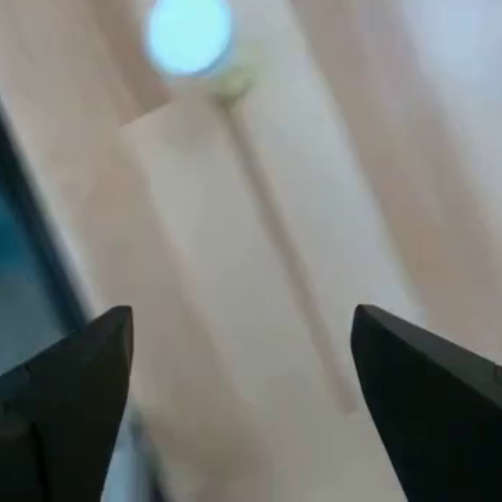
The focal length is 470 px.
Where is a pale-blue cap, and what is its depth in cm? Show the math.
Pixel: (190, 27)
Opposite edges: (145, 31), (231, 31)
Size in pixels = 231 - 145 = 86 px
Physical size: about 2.7 cm
Distance = focal length * physical size / size in pixels = 470 * 2.7 / 86 = 14.8 cm
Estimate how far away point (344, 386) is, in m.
0.204
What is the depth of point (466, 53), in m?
0.175
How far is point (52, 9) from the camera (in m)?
0.213
